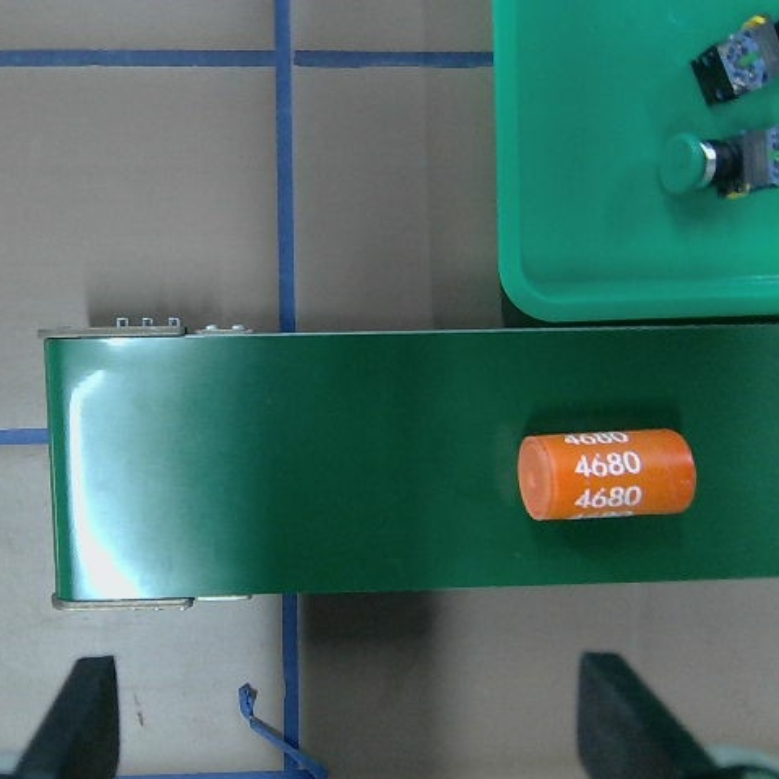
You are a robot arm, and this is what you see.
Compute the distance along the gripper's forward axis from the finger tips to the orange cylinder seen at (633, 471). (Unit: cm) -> The orange cylinder seen at (633, 471): 24.3 cm.
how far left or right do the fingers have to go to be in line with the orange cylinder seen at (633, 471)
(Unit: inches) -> About 6.7 in to the right, I think.
